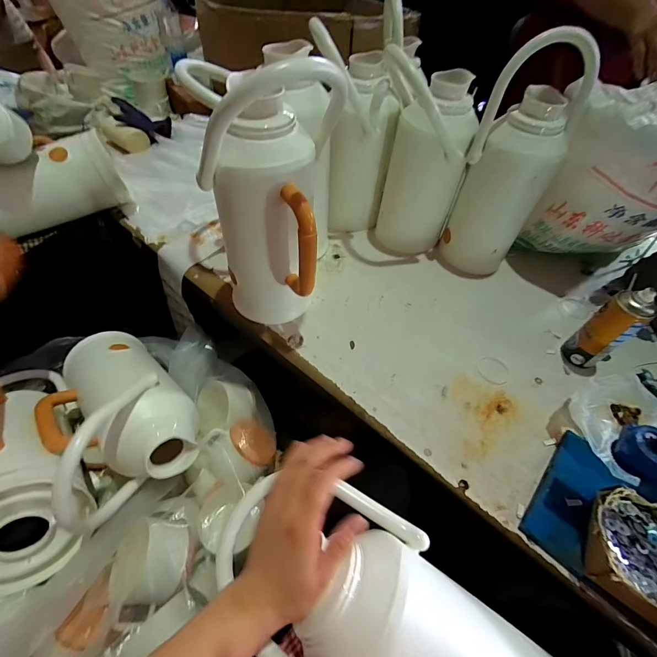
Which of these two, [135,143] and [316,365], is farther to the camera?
[135,143]

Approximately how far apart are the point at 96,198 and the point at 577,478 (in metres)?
1.147

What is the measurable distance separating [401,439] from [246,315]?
0.378m

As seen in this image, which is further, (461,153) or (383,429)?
(461,153)

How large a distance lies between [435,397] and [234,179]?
485 mm

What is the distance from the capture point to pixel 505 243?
0.796m

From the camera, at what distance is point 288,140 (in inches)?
18.33

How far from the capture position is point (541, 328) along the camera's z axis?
749 mm

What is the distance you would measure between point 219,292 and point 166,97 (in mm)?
898

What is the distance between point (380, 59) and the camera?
67.7 centimetres

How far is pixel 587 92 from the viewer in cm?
64.0

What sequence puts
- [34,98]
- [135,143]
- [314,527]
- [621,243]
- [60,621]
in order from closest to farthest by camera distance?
[314,527] < [60,621] < [621,243] < [135,143] < [34,98]

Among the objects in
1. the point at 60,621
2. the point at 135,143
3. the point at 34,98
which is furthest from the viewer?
the point at 34,98

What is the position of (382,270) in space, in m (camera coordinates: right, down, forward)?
(0.131, -0.139, 0.831)

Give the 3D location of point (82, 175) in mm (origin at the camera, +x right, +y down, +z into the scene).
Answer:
(-572, -356, 801)

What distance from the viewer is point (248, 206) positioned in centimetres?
50.5

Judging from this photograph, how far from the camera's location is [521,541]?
48.8 centimetres

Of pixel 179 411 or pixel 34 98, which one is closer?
pixel 179 411

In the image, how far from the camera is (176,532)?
0.505 metres

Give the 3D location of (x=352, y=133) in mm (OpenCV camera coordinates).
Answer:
(49, -398, 704)

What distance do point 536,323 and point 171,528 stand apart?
0.790 metres

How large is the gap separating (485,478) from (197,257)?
72.9 cm

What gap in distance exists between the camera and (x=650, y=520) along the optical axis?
18.73 inches
